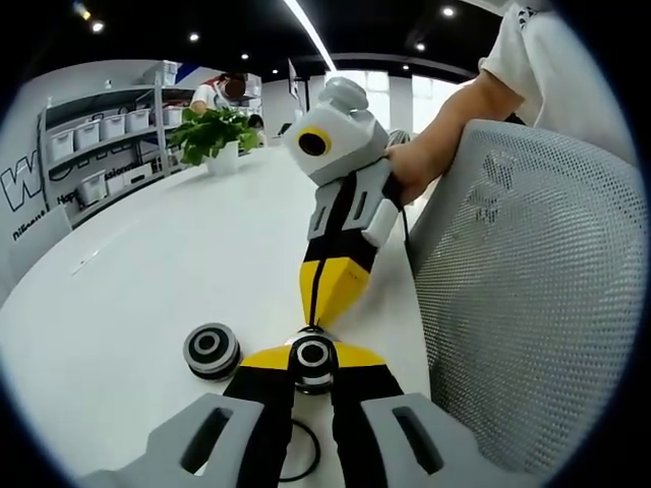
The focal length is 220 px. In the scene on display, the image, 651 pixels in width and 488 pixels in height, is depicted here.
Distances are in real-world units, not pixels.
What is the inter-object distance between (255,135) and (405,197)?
75.4cm

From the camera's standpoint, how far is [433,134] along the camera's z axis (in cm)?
20.3

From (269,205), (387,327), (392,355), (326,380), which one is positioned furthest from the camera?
(269,205)

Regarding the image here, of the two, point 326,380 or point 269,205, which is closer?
point 326,380

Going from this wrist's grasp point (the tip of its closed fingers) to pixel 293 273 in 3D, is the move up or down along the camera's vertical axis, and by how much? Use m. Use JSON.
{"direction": "up", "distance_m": 0.031}

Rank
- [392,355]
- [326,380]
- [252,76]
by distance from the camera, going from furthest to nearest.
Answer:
[252,76]
[392,355]
[326,380]

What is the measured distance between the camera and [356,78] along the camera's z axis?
13.524ft

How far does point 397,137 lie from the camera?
3.195ft

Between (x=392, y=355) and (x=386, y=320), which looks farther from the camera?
(x=386, y=320)

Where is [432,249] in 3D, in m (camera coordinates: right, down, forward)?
(0.125, 0.002, 0.222)

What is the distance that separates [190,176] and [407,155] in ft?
3.323

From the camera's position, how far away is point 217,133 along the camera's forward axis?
2.114 ft

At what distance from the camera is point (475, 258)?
0.159 metres

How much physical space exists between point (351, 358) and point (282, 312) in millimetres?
99

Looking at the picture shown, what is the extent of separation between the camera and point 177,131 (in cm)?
59.5

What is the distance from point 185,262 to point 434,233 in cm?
31.4

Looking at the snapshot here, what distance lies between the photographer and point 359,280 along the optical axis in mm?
136

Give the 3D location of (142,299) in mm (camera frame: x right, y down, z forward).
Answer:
(-209, 60, 180)

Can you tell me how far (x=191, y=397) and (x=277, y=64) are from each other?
5903mm

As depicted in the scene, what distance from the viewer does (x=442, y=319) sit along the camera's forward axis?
169 mm

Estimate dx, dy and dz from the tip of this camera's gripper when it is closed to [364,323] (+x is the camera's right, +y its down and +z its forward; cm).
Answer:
(3.0, 0.3, 4.7)

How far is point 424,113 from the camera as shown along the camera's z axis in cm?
414.5

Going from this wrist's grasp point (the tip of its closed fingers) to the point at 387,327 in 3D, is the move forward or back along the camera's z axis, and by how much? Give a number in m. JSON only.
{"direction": "forward", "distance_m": 0.042}

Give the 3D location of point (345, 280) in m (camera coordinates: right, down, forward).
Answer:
(0.014, 0.020, 0.131)

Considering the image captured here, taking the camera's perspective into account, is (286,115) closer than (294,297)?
No

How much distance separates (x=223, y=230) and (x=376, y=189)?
0.262 meters

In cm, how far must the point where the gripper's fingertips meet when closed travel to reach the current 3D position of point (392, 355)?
5.4
